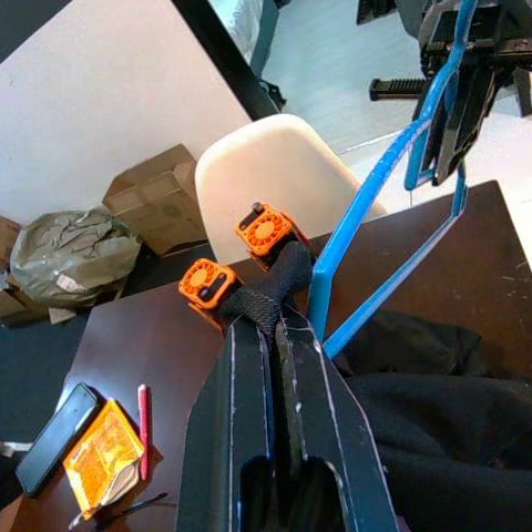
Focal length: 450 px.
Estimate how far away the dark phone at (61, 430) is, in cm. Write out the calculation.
Physical span ≈ 17.7 cm
Edges: (21, 485), (92, 390)
Span in the image = √((92 - 21)² + (485 - 390)²) = 119 px
Depth = focal length · physical span / span in the image = 450 · 17.7 / 119 = 66.9 cm
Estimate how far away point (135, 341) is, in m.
0.760
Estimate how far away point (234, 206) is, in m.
0.920
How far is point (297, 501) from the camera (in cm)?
6.5
